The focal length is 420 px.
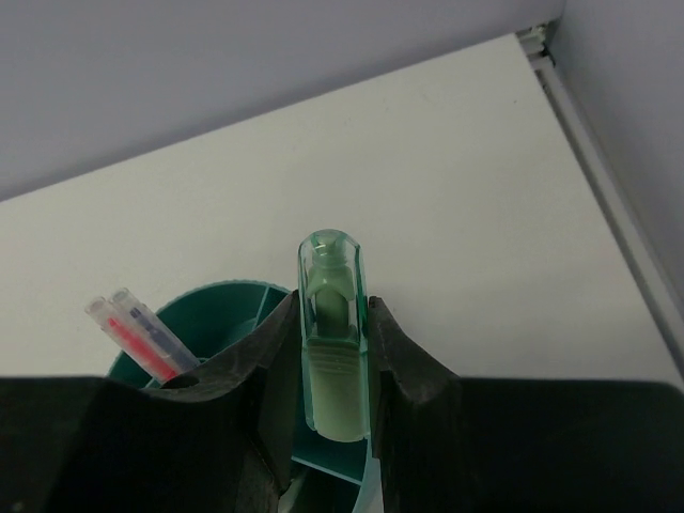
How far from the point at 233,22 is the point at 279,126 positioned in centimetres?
9.1

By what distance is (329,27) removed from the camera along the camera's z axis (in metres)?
0.334

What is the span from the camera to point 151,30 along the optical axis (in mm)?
307

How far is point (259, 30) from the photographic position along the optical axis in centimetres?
32.4

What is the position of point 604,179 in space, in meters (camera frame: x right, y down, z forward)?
(0.183, -0.054, 0.300)

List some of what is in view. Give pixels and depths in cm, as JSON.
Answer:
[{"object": "teal organiser cup", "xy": [219, 306], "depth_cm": 23.9}, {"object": "mint-green capsule", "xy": [332, 342], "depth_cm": 13.3}]

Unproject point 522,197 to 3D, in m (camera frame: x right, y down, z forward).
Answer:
(0.123, -0.041, 0.302)

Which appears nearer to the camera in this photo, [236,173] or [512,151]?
[512,151]

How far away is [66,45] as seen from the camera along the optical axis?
0.306 meters

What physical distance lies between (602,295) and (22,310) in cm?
46.8

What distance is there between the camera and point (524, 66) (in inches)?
13.44

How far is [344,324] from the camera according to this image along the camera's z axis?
133 millimetres

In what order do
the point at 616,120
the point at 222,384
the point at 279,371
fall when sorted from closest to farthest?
the point at 222,384
the point at 279,371
the point at 616,120

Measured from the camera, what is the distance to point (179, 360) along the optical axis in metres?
0.172

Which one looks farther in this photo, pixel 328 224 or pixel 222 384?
pixel 328 224

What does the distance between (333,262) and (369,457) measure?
92mm

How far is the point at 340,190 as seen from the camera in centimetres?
34.0

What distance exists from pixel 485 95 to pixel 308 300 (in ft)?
0.919
